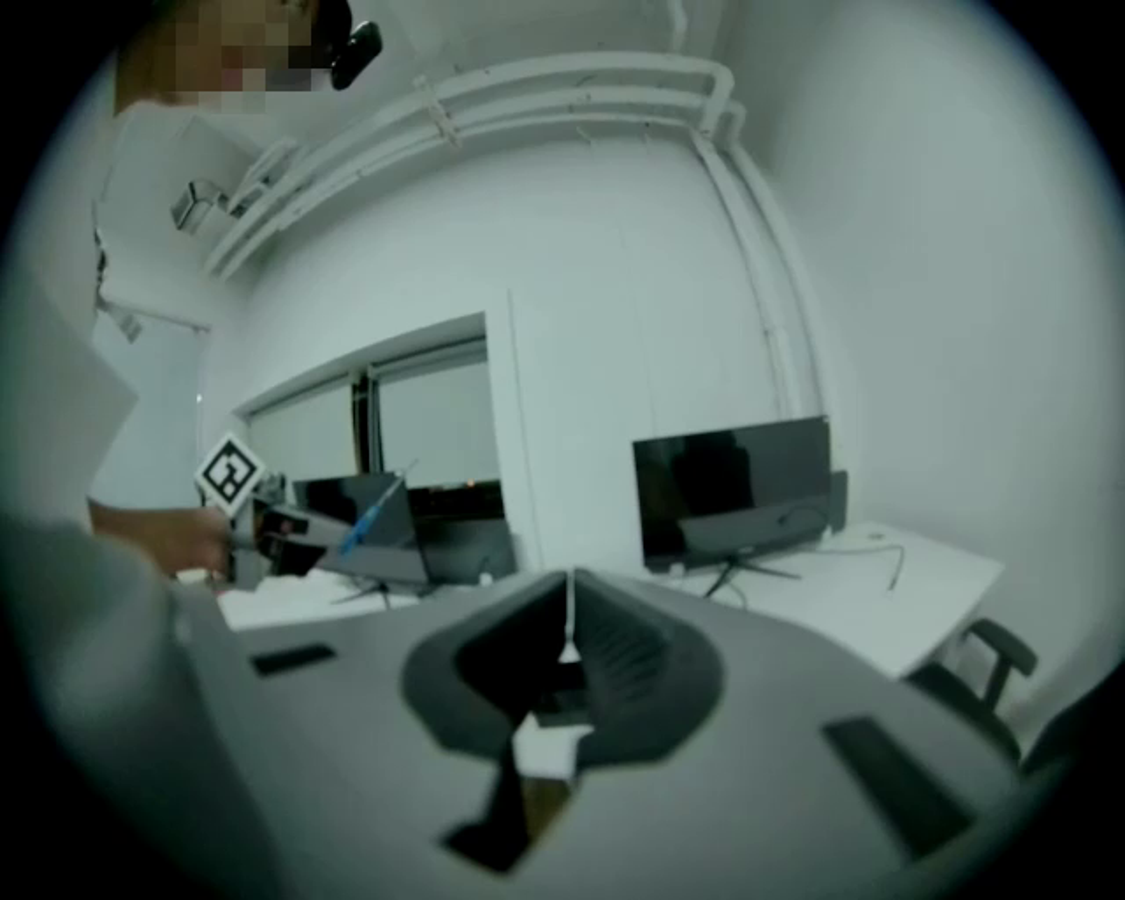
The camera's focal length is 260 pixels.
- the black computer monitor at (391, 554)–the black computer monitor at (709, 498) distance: 94.0 centimetres
